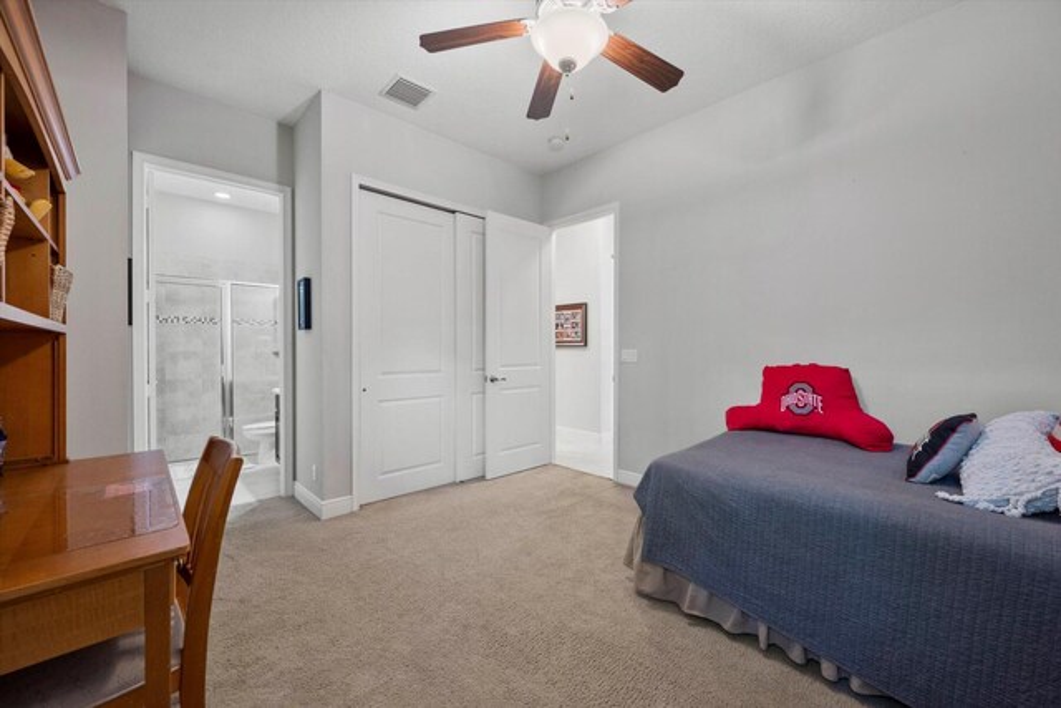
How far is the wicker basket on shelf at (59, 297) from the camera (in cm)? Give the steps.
Edge pixels: (63, 265), (58, 322)
Real size ≈ 21.6 cm
Size in the image = sqrt((63 - 58)^2 + (322 - 265)^2) = 57 px
Focal length ≈ 450 px
Distance = focal length * real size / size in the image = 450 * 21.6 / 57 = 170.5 cm
